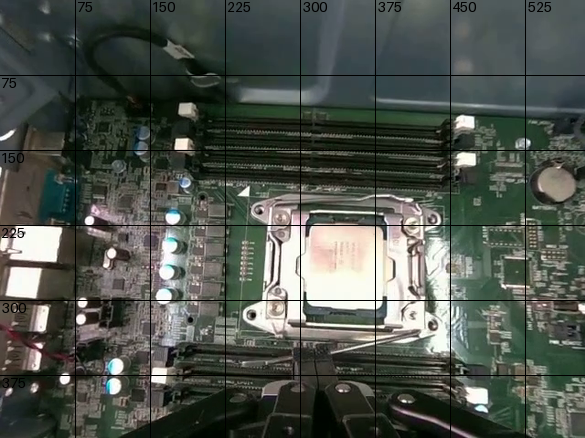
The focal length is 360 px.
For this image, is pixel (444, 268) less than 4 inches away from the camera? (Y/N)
N
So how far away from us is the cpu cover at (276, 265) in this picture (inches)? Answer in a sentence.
I'd say 7.4 inches.
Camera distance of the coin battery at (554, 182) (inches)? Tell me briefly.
7.6 inches, roughly.
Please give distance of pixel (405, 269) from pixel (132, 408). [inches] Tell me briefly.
About 6.1 inches.
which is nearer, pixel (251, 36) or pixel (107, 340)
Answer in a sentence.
The closer one is pixel (251, 36).
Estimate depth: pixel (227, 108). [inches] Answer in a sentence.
The depth is 8.2 inches.
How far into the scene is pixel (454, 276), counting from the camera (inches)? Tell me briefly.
7.6 inches or so.
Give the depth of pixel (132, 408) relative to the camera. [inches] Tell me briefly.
Depth: 7.2 inches.
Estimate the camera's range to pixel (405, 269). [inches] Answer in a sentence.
I'd say 7.3 inches.
